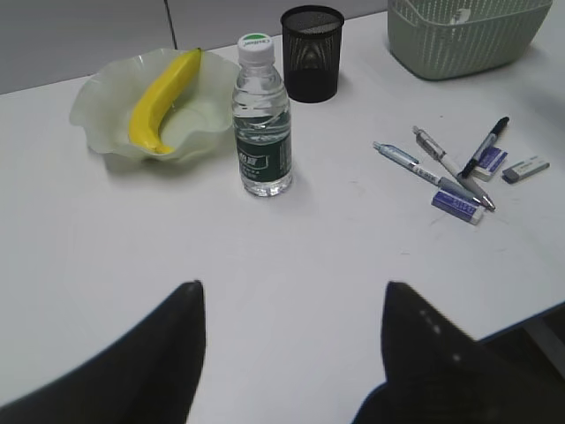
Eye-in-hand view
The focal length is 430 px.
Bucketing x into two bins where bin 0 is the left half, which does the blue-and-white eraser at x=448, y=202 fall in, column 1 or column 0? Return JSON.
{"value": "column 1"}
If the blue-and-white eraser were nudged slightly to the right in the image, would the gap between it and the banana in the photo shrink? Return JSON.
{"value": "no"}
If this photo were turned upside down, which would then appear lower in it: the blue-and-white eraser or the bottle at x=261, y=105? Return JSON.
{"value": "the bottle"}
